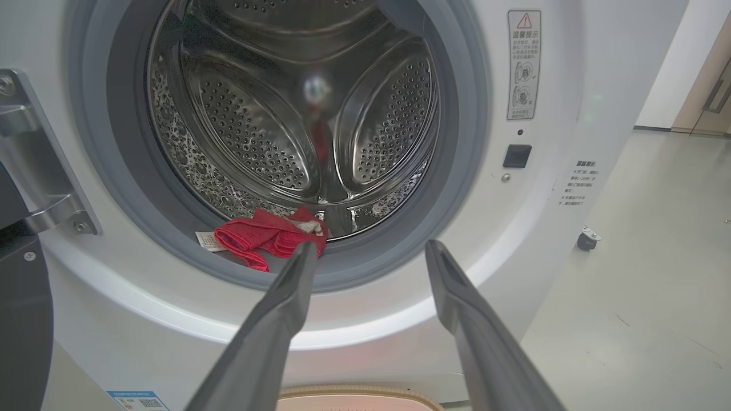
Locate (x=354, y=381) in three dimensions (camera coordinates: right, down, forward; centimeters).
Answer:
(-1.6, 21.3, 37.3)

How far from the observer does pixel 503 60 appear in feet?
0.609

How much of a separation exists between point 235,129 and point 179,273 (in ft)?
1.194

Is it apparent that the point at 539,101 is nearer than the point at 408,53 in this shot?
Yes

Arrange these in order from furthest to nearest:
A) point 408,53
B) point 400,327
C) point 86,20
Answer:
point 408,53, point 400,327, point 86,20

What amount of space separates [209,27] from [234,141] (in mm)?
191

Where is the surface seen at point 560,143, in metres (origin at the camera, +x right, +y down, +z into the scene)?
(0.149, -0.060, 0.212)

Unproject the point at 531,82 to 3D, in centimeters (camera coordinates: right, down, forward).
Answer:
(11.7, -9.9, 19.5)

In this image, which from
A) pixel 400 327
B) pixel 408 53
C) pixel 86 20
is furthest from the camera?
pixel 408 53

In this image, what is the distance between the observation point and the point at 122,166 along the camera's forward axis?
0.218 meters

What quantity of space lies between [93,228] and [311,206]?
0.406 meters

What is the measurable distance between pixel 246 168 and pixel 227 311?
0.363 meters

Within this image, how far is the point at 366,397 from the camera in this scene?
376mm

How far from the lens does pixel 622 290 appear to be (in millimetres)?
772

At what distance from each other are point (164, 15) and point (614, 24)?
32.8 cm

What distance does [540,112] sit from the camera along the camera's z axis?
0.679ft

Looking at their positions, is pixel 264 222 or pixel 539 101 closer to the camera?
pixel 539 101

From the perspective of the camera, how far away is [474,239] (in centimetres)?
26.8

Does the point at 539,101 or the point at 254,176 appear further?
the point at 254,176

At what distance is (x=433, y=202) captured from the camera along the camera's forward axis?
243 millimetres

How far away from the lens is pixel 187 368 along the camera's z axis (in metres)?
0.314

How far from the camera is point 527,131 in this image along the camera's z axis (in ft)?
0.707

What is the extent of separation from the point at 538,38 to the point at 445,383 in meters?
0.425
